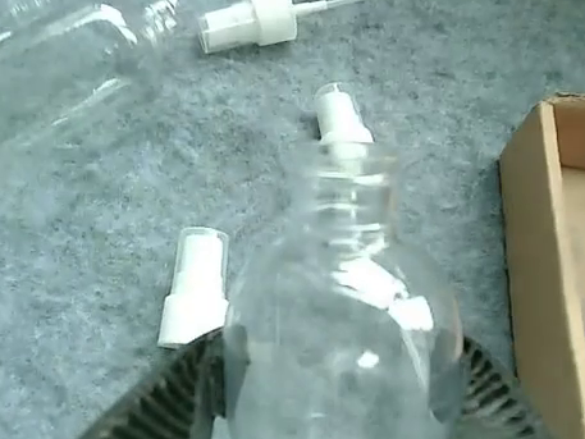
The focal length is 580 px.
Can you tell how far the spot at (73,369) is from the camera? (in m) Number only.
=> 0.199
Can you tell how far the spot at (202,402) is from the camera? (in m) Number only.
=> 0.104
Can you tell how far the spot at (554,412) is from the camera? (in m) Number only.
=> 0.182
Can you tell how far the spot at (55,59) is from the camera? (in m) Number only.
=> 0.250
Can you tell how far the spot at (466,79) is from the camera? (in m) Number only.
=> 0.272
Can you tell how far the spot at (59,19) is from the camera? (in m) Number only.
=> 0.259
